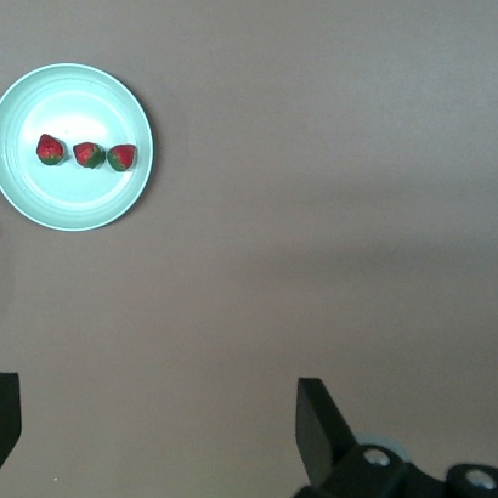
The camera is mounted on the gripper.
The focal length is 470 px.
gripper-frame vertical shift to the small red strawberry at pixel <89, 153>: up by 11.3cm
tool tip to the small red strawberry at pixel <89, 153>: 43.0cm
